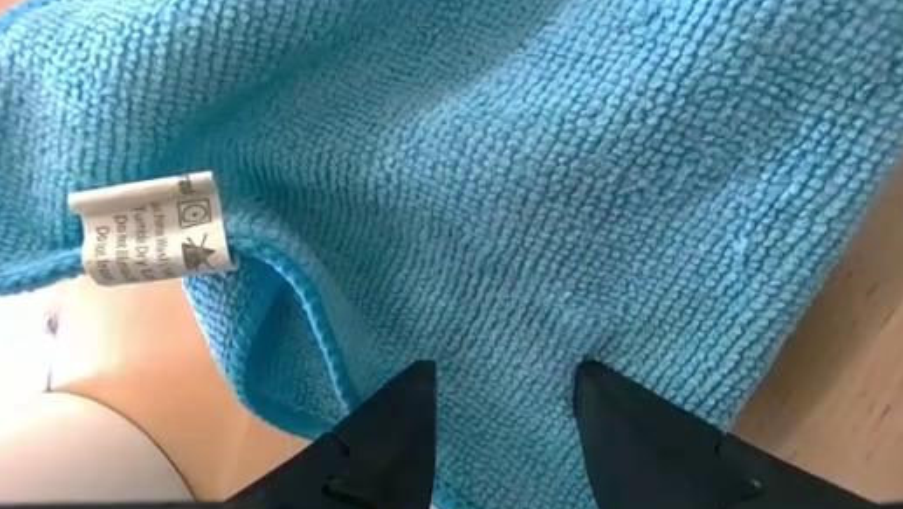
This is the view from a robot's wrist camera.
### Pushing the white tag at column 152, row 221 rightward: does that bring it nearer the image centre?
Yes

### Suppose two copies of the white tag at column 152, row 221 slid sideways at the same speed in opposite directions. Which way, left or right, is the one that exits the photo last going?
Right

